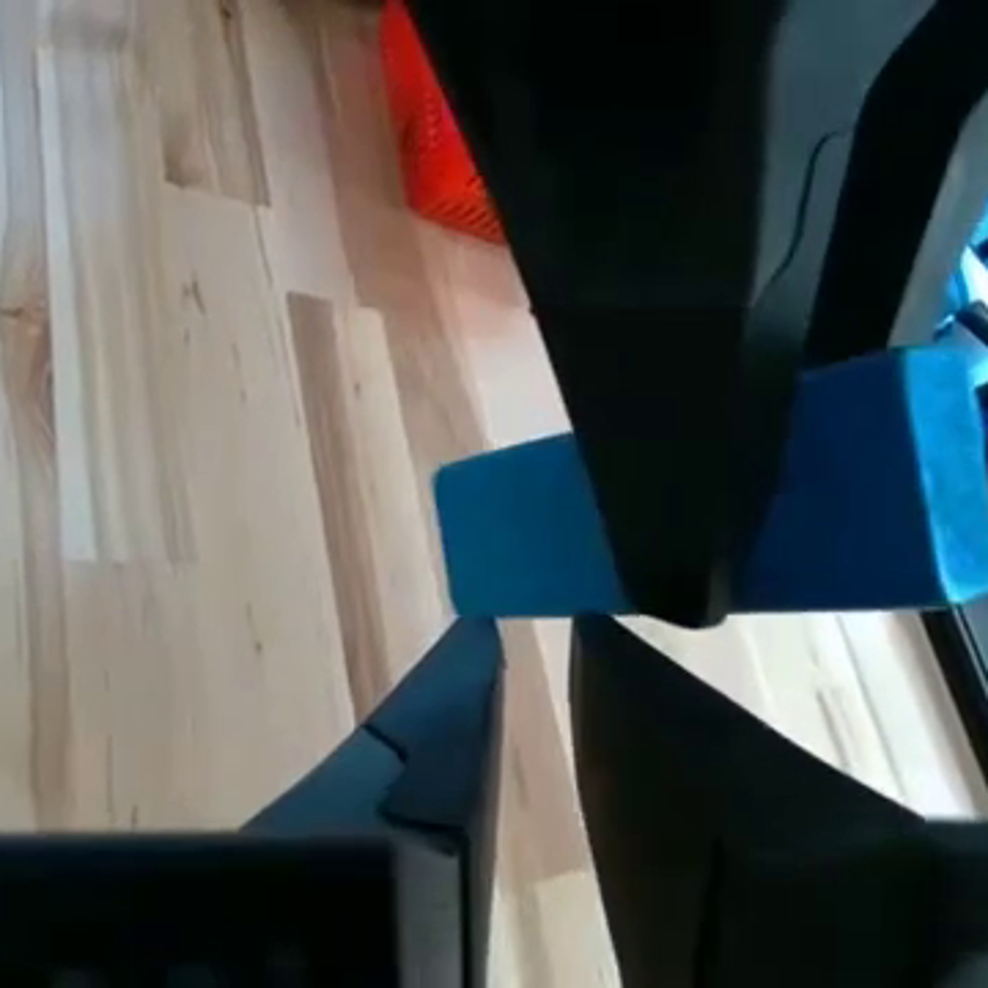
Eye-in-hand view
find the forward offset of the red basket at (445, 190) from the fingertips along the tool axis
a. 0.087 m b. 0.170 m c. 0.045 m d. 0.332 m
d
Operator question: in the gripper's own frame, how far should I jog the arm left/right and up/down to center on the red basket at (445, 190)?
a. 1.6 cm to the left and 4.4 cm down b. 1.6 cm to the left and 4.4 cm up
b
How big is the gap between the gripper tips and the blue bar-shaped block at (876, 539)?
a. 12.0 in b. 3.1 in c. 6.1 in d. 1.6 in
d
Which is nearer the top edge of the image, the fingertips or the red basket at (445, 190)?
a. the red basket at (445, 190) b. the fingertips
a
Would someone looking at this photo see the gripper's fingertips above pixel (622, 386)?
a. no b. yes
a
